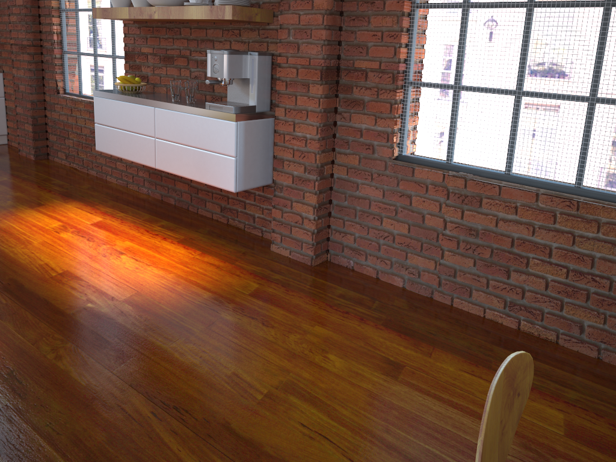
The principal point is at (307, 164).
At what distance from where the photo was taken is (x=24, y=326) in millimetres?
2357

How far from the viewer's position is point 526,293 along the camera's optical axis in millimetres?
2475

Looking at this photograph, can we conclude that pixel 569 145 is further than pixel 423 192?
Yes

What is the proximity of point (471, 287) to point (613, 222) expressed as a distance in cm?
74

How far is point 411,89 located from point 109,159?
3.04m

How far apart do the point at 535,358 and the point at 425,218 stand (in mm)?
816

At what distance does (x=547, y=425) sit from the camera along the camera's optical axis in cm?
188

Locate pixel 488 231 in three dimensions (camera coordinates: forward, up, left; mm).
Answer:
(2557, -326, -870)

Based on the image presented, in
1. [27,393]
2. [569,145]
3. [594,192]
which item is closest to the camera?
[27,393]

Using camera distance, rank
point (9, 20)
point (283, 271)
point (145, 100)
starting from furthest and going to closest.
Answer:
point (9, 20)
point (145, 100)
point (283, 271)

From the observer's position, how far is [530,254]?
2449mm

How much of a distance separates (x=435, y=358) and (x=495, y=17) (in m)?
5.10

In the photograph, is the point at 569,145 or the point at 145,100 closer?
the point at 145,100

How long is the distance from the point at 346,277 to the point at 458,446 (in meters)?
1.32

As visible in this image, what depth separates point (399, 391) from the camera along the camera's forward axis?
203 centimetres

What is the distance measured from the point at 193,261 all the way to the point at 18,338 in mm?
1050

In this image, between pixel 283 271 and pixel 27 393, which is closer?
pixel 27 393

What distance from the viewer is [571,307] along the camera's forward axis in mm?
2360

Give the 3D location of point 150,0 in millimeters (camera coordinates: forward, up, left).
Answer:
(3481, 1075, 1034)

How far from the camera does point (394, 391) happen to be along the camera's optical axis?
2.03m

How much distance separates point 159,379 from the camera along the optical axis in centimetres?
203

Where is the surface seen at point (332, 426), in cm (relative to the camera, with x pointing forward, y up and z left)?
(183, -90, -8)

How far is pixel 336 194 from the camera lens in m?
3.12
